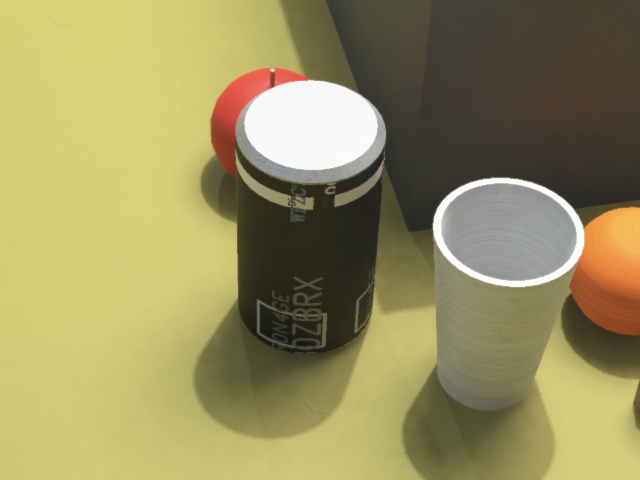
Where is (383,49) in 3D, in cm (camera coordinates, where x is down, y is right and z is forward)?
(-9.8, 3.3, 80.3)

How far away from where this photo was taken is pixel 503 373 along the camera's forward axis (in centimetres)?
70.0

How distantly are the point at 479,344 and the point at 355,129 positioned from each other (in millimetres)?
109

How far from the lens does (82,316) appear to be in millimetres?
757

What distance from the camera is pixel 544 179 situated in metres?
0.80

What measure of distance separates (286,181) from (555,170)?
0.19m

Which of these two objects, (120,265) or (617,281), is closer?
(617,281)

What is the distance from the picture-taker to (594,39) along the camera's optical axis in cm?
73.4

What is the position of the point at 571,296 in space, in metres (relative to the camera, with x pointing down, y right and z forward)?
(0.028, 0.126, 0.775)

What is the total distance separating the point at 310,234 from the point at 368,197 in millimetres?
30

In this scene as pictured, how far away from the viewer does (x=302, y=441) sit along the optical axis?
2.327ft

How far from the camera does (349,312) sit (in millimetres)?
728

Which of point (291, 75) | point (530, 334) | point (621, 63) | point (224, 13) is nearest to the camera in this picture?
point (530, 334)

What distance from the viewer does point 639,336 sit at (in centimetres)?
75.8

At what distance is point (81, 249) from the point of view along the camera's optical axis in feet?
2.59

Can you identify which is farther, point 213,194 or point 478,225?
point 213,194

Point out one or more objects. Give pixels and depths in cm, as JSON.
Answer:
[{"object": "cup", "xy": [491, 312], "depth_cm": 66.4}]

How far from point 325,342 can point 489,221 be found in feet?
0.32
